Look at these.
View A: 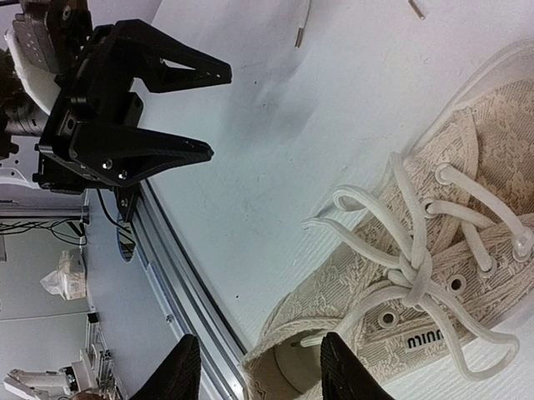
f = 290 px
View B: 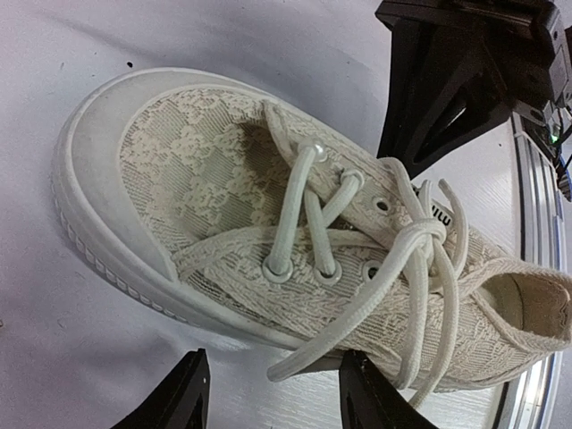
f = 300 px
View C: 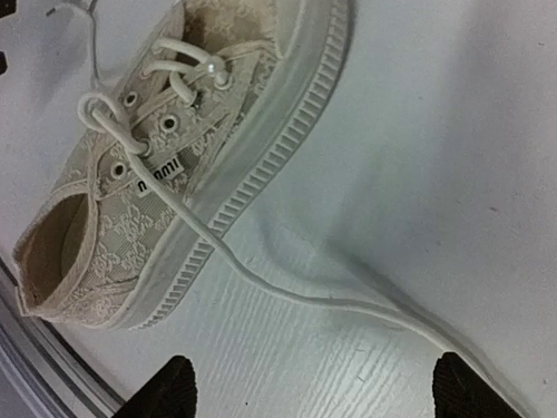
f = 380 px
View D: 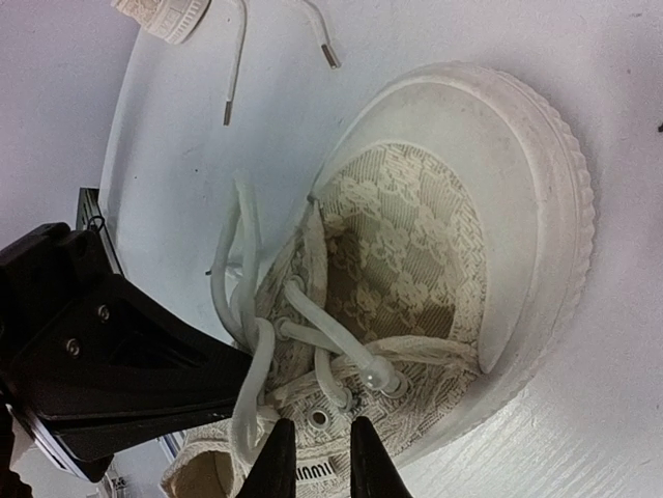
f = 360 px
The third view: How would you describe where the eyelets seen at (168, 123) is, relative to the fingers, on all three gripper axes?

Roughly 7.0 cm to the left, 3.7 cm up and 10.1 cm forward.

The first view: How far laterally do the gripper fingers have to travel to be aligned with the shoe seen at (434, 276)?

Probably 6.6 cm to the right.

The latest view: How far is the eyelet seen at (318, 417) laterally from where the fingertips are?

Should be 0.4 cm to the left.

